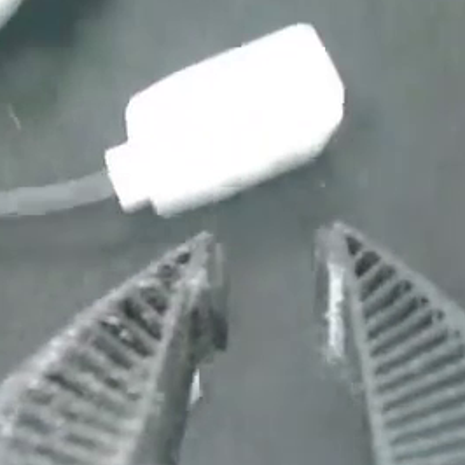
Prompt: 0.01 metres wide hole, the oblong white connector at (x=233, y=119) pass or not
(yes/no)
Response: no

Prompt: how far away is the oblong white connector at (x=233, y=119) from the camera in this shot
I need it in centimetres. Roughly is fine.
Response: 18

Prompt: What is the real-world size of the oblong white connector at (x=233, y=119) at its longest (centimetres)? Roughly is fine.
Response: 6

